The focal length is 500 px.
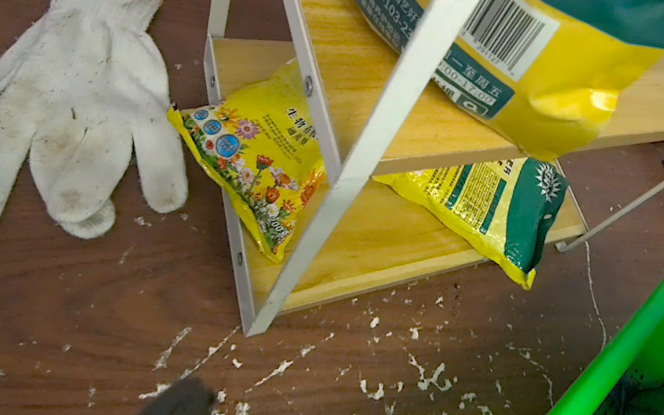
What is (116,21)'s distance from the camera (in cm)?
39.8

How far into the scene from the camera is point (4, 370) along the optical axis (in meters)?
0.32

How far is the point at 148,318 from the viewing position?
34.3 cm

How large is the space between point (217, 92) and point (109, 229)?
0.11 metres

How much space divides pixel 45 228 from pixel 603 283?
438 millimetres

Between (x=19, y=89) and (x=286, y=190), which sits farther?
(x=19, y=89)

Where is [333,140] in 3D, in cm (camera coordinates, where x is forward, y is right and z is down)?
(17.7, 0.2, -2.2)

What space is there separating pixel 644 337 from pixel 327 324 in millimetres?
215

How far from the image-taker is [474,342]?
393 mm

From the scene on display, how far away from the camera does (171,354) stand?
13.34 inches

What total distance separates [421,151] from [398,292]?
0.722ft

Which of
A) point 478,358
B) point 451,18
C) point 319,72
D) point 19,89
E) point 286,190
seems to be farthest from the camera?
point 478,358

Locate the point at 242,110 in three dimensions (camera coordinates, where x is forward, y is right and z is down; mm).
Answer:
(345, -55, -61)

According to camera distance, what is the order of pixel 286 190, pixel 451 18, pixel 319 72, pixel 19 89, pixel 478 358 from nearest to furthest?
pixel 451 18
pixel 319 72
pixel 286 190
pixel 19 89
pixel 478 358

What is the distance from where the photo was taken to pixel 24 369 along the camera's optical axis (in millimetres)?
320

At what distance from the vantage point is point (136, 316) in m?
0.34

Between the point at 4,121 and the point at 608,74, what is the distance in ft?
1.14

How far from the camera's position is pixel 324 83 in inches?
7.31

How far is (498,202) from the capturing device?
14.87 inches

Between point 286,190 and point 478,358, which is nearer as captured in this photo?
point 286,190

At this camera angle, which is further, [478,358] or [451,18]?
[478,358]

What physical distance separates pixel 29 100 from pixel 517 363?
1.236ft

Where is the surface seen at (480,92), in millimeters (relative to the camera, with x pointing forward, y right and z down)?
(164, 51, -37)
